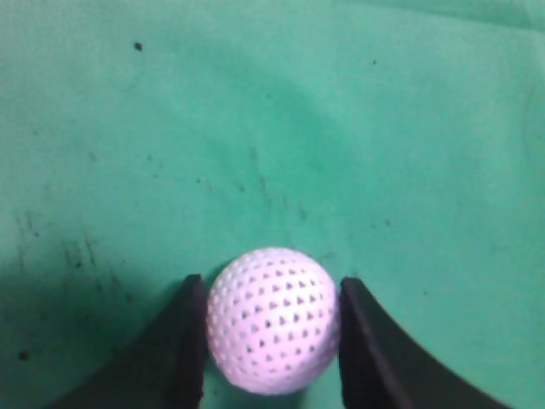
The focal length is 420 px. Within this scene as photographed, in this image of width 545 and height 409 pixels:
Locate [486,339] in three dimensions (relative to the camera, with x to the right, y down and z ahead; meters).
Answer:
(0.078, 0.055, 0.154)

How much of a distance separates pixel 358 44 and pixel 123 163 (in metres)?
0.08

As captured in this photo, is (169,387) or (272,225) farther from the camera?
(272,225)

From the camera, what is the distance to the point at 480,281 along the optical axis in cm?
15.0

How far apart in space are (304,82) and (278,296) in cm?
6.6

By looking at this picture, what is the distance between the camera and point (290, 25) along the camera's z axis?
0.420 feet

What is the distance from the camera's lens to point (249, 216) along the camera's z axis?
0.13m

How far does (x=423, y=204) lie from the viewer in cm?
14.3

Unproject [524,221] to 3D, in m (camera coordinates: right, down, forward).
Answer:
(0.087, 0.011, 0.147)

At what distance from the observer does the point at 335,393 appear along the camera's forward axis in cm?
13.9

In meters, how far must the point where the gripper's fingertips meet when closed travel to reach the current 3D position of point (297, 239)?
0.02

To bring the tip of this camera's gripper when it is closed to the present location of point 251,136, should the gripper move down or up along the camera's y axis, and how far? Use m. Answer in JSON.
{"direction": "up", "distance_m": 0.042}

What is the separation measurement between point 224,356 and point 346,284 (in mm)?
36

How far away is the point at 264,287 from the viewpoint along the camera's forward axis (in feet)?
0.35

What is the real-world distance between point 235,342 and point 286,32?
0.09 m

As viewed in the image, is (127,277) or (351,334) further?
(127,277)

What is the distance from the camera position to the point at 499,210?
14.6 cm

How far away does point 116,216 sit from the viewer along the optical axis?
124 millimetres

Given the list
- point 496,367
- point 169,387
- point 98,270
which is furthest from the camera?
point 496,367

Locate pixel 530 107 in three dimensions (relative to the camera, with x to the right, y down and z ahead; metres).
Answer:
(0.085, -0.027, 0.139)

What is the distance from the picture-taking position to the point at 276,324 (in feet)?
0.34

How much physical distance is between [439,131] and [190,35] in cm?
8.5

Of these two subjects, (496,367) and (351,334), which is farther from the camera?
(496,367)

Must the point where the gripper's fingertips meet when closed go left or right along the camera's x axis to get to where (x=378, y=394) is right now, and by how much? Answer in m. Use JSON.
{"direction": "right", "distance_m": 0.020}

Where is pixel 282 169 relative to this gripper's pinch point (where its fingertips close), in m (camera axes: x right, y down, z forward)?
(0.004, -0.032, 0.011)

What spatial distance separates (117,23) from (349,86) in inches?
2.82

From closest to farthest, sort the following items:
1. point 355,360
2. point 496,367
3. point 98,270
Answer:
1. point 355,360
2. point 98,270
3. point 496,367
